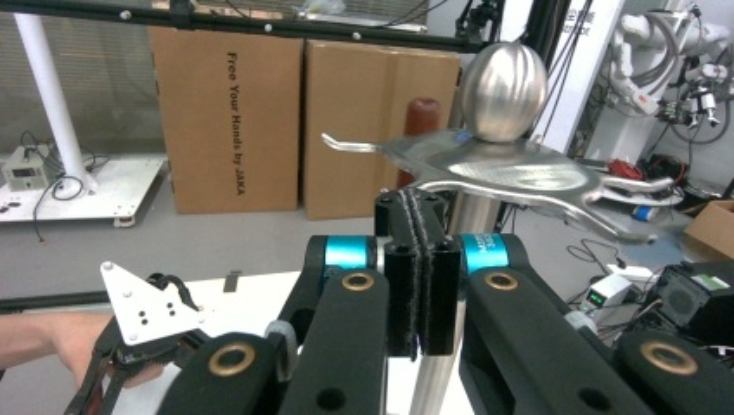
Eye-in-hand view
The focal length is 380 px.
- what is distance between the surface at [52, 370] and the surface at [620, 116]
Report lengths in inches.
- 127.2 inches
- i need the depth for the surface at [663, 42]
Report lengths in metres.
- 2.373 metres
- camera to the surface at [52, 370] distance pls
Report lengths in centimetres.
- 114.7 centimetres
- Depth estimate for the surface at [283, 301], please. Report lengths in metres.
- 0.624 metres
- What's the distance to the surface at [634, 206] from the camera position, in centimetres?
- 260.0 centimetres
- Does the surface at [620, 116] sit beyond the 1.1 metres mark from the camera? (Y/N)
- Y
